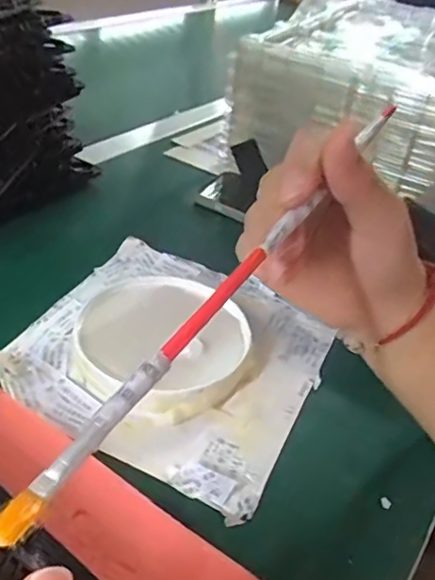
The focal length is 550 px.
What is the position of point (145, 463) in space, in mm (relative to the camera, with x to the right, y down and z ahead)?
(-41, 99, 313)

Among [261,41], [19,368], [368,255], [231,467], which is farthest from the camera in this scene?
[261,41]

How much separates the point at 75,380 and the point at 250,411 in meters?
0.115

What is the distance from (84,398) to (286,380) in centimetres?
13.8

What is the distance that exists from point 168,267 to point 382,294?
23.8 centimetres

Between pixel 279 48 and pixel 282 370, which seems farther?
pixel 279 48

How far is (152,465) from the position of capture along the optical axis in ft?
1.026

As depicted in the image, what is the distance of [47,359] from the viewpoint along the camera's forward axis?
36.9 centimetres

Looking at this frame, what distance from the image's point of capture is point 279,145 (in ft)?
1.985

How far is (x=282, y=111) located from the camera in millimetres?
569

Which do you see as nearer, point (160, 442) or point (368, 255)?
point (368, 255)

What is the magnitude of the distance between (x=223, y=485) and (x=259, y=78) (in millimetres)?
417

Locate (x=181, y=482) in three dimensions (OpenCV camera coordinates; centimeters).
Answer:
(-2.0, 10.6, 30.0)

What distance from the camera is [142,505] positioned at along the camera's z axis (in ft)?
0.923

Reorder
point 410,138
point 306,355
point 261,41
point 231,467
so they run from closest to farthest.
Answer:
1. point 231,467
2. point 306,355
3. point 410,138
4. point 261,41

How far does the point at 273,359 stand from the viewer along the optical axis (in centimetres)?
39.9

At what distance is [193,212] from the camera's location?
567mm

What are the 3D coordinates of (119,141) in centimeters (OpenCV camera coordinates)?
(-13.4, -20.1, 75.9)

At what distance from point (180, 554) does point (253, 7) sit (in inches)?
62.52

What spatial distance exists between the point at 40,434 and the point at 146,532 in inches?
3.46

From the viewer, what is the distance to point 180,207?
0.579m

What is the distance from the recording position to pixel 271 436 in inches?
13.49

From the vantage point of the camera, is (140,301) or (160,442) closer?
(160,442)
